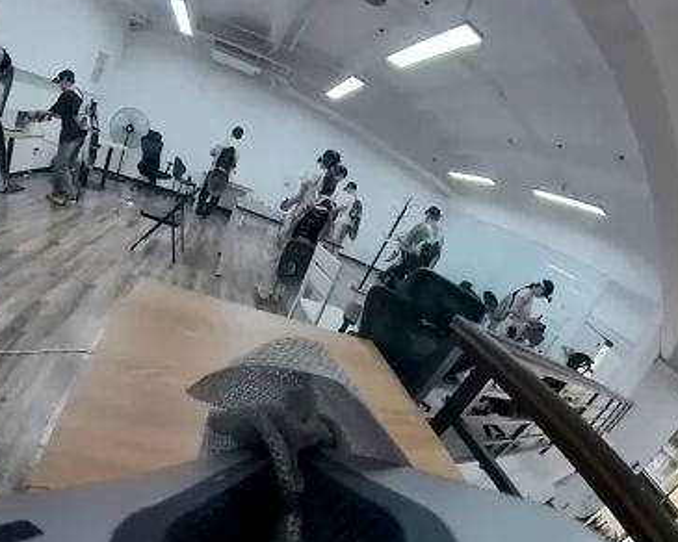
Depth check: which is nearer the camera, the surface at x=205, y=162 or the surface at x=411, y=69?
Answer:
surface at x=411, y=69
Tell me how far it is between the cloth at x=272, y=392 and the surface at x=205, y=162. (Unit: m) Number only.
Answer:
5.93
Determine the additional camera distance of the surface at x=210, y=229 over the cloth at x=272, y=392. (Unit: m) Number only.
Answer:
4.00
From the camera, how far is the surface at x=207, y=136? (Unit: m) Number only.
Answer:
4.86
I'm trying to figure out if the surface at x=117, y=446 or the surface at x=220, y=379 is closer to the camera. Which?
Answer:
surface at x=220, y=379
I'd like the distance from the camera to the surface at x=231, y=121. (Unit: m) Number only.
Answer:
4.93
